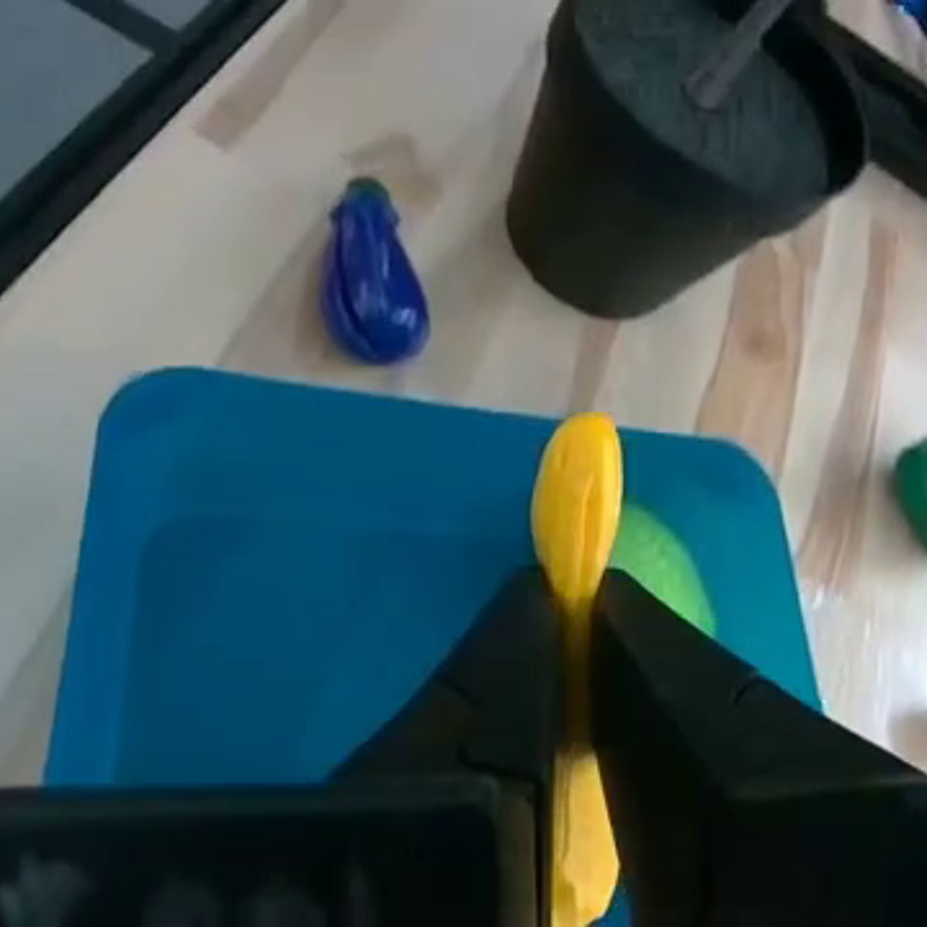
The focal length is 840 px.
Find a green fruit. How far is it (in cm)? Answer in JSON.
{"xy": [652, 557], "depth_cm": 24.4}
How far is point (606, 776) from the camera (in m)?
0.09
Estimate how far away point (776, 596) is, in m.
0.24
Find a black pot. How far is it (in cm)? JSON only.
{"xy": [657, 181], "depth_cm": 26.1}
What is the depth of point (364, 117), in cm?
34.0
